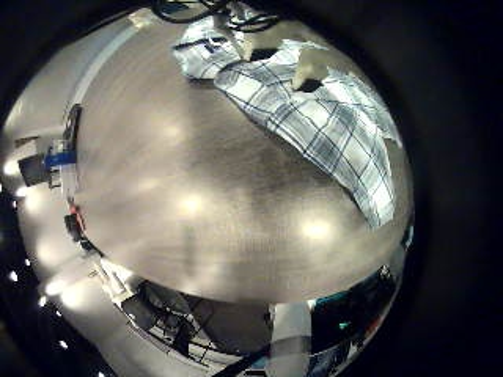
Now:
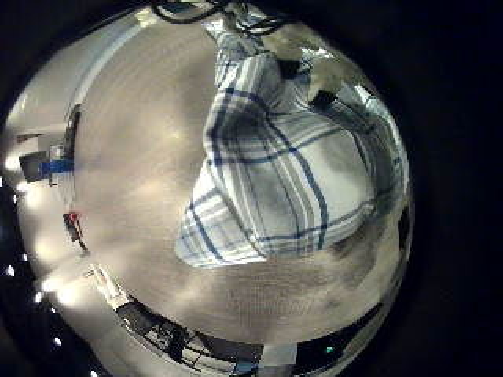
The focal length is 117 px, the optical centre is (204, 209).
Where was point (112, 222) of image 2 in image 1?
[120, 188]
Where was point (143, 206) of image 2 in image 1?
[155, 156]
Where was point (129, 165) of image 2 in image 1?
[143, 129]
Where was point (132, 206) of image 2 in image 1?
[144, 161]
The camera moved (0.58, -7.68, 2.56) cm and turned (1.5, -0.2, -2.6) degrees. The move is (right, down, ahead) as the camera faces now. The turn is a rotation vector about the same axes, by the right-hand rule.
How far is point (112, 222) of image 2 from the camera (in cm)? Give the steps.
Same point in image 1: (120, 188)
Lens distortion: too large to triangulate
Depth by eye ≈ 20.3 cm
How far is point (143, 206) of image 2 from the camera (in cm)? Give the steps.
Same point in image 1: (155, 156)
Lens distortion: too large to triangulate
Depth by eye ≈ 14.1 cm
